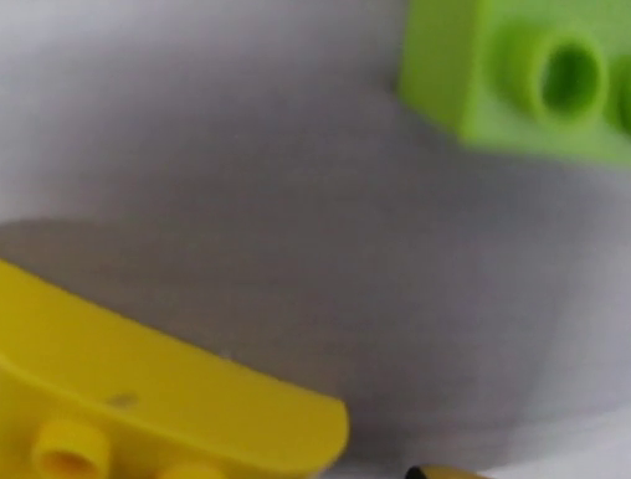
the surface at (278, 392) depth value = 7.1 cm
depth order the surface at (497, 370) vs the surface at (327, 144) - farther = the surface at (497, 370)
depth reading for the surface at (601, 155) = 5.1 cm
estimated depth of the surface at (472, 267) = 7.3 cm
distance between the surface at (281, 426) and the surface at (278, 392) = 0.7 cm
